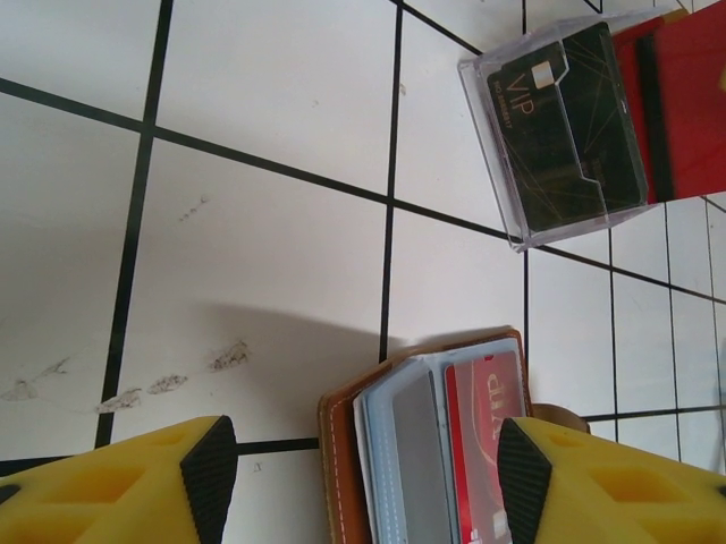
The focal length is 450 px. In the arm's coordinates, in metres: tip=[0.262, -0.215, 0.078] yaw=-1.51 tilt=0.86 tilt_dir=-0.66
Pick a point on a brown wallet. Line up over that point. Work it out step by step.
Brown wallet: at (346, 507)
Going straight down, the gripper lands at: (236, 401)
Gap right in the picture ~ 0.030 m
Gap up in the picture ~ -0.034 m
Picture right, in the arm's axes = (cos(yaw), sin(yaw)) = (cos(-1.51), sin(-1.51)) = (0.061, -0.998)
Picture up, in the arm's axes = (-sin(yaw), cos(yaw)) = (0.998, 0.061)
Move = gap right * picture right + gap up * picture up = 0.030 * (0.061, -0.998) + (-0.034) * (0.998, 0.061) = (-0.032, -0.032) m
Goal = tip + move = (0.262, -0.215) + (-0.032, -0.032) = (0.230, -0.247) m
Distance to move = sqrt((-0.032)**2 + (-0.032)**2) = 0.045 m
Lined up to begin with (within 0.02 m)? 0.045 >= 0.02, so no
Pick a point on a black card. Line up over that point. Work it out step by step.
Black card: at (565, 125)
Going straight down, the gripper lands at: (236, 401)
Gap right in the picture ~ 0.146 m
Gap up in the picture ~ 0.125 m
Picture right, in the arm's axes = (cos(yaw), sin(yaw)) = (cos(-1.51), sin(-1.51)) = (0.061, -0.998)
Picture up, in the arm's axes = (-sin(yaw), cos(yaw)) = (0.998, 0.061)
Move = gap right * picture right + gap up * picture up = 0.146 * (0.061, -0.998) + 0.125 * (0.998, 0.061) = (0.134, -0.138) m
Goal = tip + move = (0.262, -0.215) + (0.134, -0.138) = (0.396, -0.353) m
Distance to move = sqrt(0.134**2 + (-0.138)**2) = 0.192 m
Lined up to begin with (within 0.02 m)? 0.192 >= 0.02, so no
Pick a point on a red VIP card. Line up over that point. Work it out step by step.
Red VIP card: at (484, 396)
Going straight down, the gripper lands at: (236, 401)
Gap right in the picture ~ 0.112 m
Gap up in the picture ~ -0.005 m
Picture right, in the arm's axes = (cos(yaw), sin(yaw)) = (cos(-1.51), sin(-1.51)) = (0.061, -0.998)
Picture up, in the arm's axes = (-sin(yaw), cos(yaw)) = (0.998, 0.061)
Move = gap right * picture right + gap up * picture up = 0.112 * (0.061, -0.998) + (-0.005) * (0.998, 0.061) = (0.002, -0.112) m
Goal = tip + move = (0.262, -0.215) + (0.002, -0.112) = (0.264, -0.327) m
Distance to move = sqrt(0.002**2 + (-0.112)**2) = 0.112 m
Lined up to begin with (within 0.02 m)? 0.112 >= 0.02, so no
